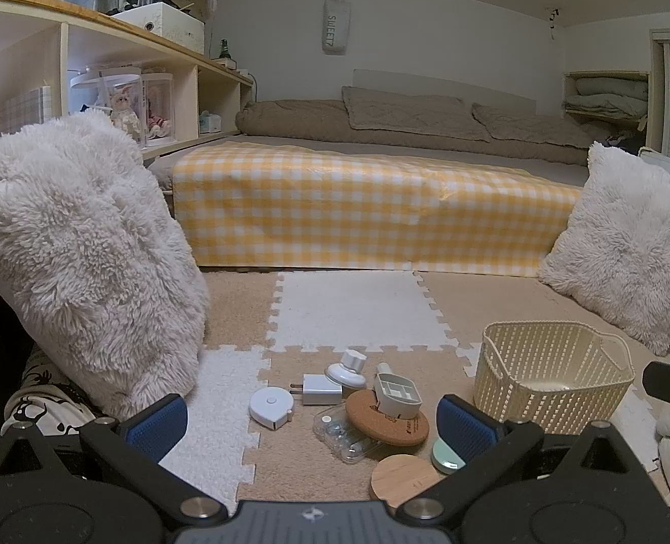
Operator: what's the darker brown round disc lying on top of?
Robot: it's resting partly on a clear plastic item on the floor mat.
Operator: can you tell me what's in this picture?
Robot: a gripper faces a bunch of small items and a beige basket on a brown and white foam mat, with fluffy cushions at the sides and a bed or low couch with a yellow checked cover behind.
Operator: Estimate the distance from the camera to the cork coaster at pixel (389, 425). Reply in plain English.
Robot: Estimated at 366 mm.
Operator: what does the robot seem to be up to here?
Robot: it looks like it's about to pick up small items from the floor, maybe to put them away in a container.
